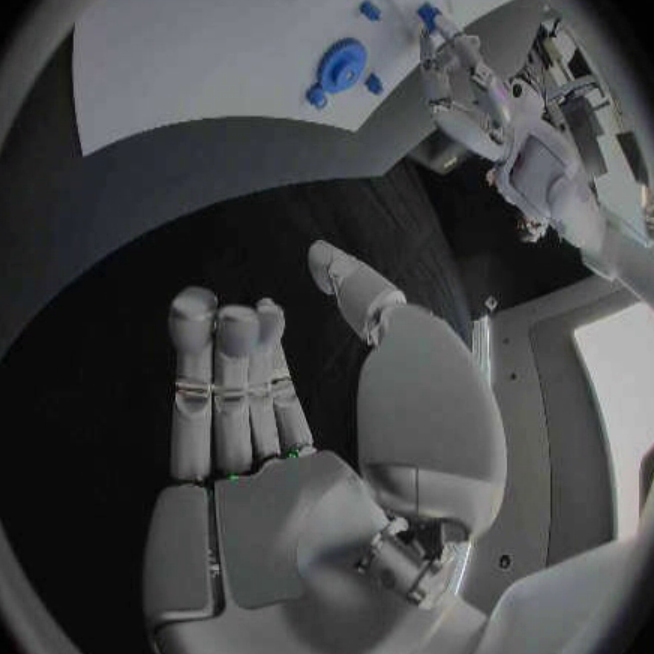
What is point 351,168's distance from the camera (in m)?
0.511

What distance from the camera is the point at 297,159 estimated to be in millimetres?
318

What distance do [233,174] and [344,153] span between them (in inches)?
10.78

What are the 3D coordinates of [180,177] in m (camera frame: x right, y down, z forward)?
(-0.166, -0.141, 0.172)

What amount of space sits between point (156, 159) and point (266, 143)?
5.78 inches

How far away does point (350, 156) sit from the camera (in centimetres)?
43.4

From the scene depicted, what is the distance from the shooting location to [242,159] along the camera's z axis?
0.740 ft

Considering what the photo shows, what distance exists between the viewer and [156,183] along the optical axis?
150 mm

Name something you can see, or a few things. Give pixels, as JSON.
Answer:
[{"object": "blue disc", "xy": [339, 66]}]

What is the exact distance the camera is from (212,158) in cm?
18.5

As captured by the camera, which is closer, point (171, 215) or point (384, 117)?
point (171, 215)

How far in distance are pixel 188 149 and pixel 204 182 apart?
0.064m

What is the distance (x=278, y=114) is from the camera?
189 mm

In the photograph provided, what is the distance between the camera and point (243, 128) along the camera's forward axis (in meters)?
0.179

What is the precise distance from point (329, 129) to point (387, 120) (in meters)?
0.174

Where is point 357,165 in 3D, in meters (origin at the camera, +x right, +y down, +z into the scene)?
(0.092, -0.371, 0.512)
